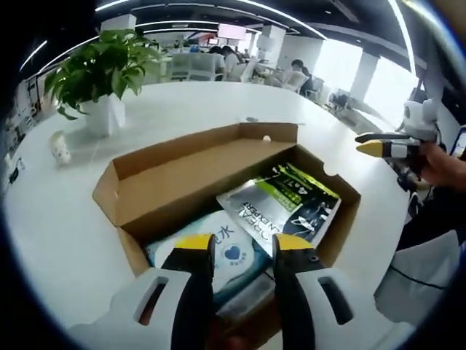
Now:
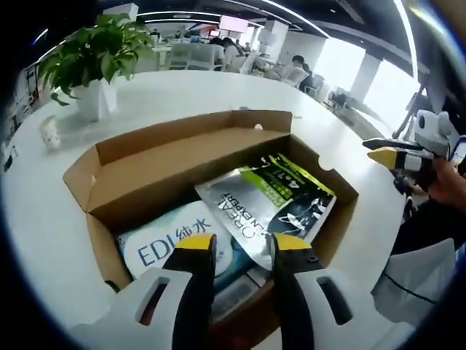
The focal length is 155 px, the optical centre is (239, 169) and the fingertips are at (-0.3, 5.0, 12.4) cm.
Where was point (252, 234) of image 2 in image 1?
[269, 236]
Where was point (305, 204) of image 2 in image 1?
[313, 208]
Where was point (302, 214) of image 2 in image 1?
[311, 217]
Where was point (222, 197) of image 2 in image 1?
[241, 206]
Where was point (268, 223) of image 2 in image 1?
[283, 226]
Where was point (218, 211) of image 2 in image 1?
[238, 218]
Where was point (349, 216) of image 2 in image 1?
[352, 217]
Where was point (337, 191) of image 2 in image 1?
[341, 194]
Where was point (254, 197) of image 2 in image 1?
[268, 204]
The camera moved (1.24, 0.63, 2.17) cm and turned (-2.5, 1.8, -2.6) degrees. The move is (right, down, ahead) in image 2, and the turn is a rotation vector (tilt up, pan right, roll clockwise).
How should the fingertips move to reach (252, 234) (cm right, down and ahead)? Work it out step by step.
Same point in image 1: (269, 236)
Lens distortion: small
With the camera's turn undone = (269, 236) rotated by (2.5, -1.8, 2.6) degrees = (261, 229)
Parallax in x = 261 - 252 = 9 px, too small to triangulate
Estimated depth ~ 13.3 cm
Right of the camera ~ 1.2 cm
Down from the camera ~ 6.0 cm
From the fingertips = (right, down, depth) - fingertips = (1.2, 6.0, 13.3) - (-0.3, 5.0, 12.4) = (1.5, 1.0, 0.9) cm
Between the fingers? maybe
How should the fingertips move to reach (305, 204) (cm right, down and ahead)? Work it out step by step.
Same point in image 1: (313, 208)
Lens distortion: small
With the camera's turn undone = (313, 208) rotated by (2.5, -1.8, 2.6) degrees = (305, 204)
Parallax in x = 305 - 305 = 0 px, too small to triangulate
Estimated depth ~ 17.6 cm
Right of the camera ~ 8.1 cm
Down from the camera ~ 4.3 cm
From the fingertips = (right, down, depth) - fingertips = (8.1, 4.3, 17.6) - (-0.3, 5.0, 12.4) = (8.4, -0.7, 5.2) cm
Between the fingers? no
